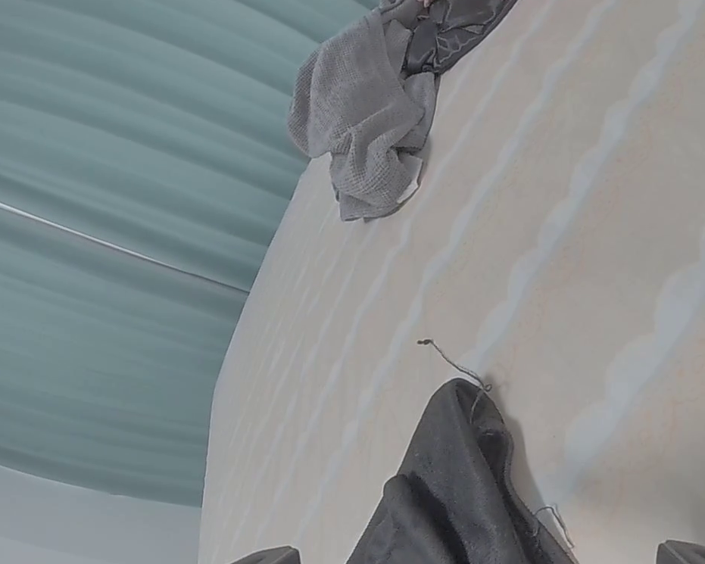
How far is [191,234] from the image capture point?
1.61 m

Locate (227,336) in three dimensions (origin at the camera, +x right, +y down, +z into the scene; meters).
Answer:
(-0.576, 0.233, 1.818)

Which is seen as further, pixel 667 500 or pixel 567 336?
pixel 567 336

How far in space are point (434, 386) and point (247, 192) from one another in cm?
150.1

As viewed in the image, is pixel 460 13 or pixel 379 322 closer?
pixel 379 322

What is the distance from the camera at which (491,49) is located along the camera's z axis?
32.6 cm

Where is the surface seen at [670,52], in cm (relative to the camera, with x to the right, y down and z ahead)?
(13.8, -11.9, 13.6)

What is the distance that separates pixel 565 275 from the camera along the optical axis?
15.1 cm

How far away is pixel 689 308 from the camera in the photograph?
0.09 meters

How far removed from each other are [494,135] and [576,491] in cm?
22.8

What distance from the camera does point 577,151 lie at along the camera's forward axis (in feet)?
0.57

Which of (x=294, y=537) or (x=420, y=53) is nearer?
(x=294, y=537)

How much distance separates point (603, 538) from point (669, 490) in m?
0.03

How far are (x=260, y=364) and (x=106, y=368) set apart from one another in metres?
1.50

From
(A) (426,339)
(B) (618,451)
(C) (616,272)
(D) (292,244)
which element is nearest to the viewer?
(B) (618,451)

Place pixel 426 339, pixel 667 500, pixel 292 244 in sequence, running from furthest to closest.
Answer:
pixel 292 244 → pixel 426 339 → pixel 667 500

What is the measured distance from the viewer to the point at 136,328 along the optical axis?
68.19 inches

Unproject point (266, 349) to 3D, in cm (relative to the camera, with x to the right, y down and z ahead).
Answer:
(-15.5, 11.5, 70.4)

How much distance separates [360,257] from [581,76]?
0.26 meters

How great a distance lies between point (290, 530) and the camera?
0.33m

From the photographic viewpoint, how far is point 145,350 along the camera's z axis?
178.6 cm

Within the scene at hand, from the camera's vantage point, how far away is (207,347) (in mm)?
1831

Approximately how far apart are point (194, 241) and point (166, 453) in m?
1.26
